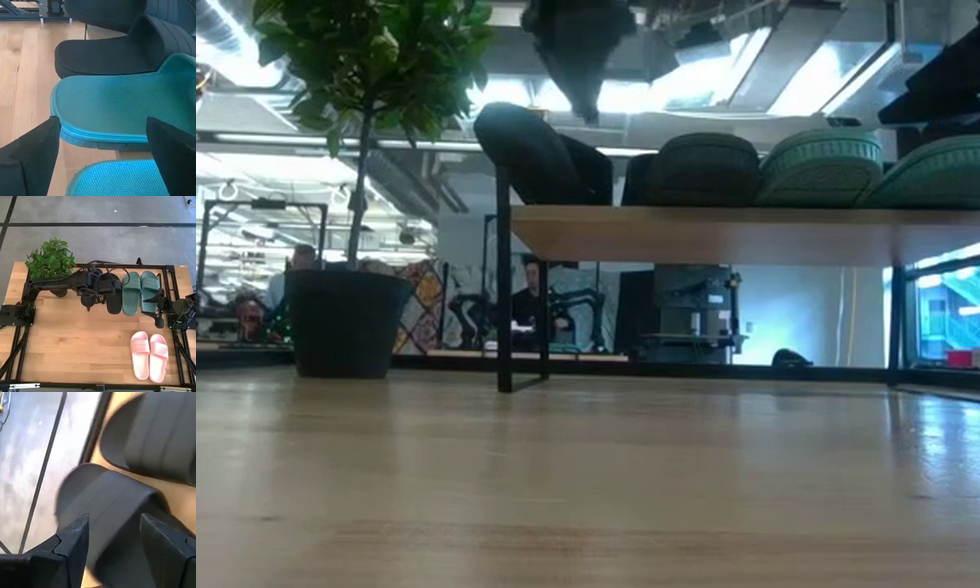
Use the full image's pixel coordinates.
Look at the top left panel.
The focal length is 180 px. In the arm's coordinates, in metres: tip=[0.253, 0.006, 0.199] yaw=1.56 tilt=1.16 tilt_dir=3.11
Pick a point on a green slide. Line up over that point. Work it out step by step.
Green slide: at (133, 109)
Going straight down, the gripper lands at: (99, 160)
Error right in the image: about 0.036 m
Error up in the image: about 0.054 m
Image right, in the arm's axes = (cos(yaw), sin(yaw)) = (cos(1.56), sin(1.56)) = (0.011, 1.000)
Image up, in the arm's axes = (-sin(yaw), cos(yaw)) = (-1.000, 0.011)
Move = error right * image right + error up * image up = 0.036 * (0.011, 1.000) + 0.054 * (-1.000, 0.011) = (-0.054, 0.037) m
New position = tip + move = (0.253, 0.006) + (-0.054, 0.037) = (0.199, 0.043) m
Length of the move = sqrt((-0.054)^2 + 0.037^2) = 0.065 m
Lined up to begin with (within 0.02 m)? 0.065 >= 0.02, so no
